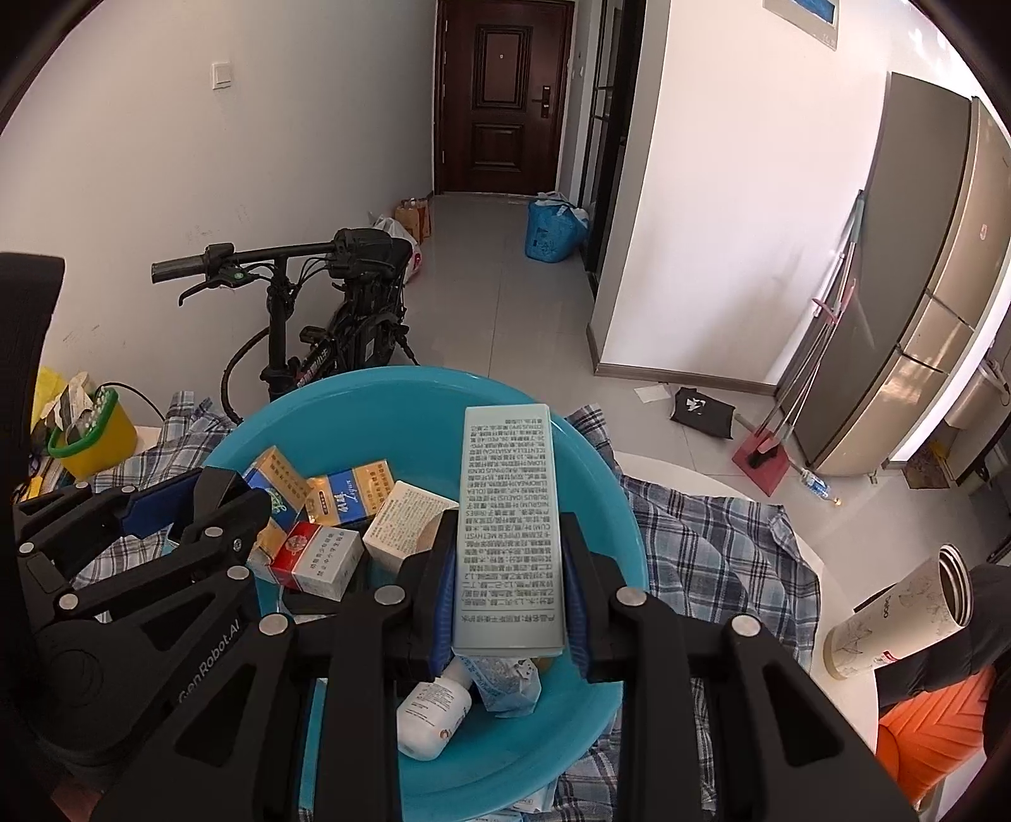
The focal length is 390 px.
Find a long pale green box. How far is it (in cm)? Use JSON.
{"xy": [509, 538], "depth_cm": 10.3}
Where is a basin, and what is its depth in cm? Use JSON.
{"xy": [354, 389], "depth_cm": 32.4}
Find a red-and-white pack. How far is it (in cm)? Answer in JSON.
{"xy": [316, 560], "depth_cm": 25.1}
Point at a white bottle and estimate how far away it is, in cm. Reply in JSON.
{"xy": [433, 715], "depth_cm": 18.6}
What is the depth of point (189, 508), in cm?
13.0
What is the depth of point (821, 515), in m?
1.16
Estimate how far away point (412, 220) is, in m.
2.36
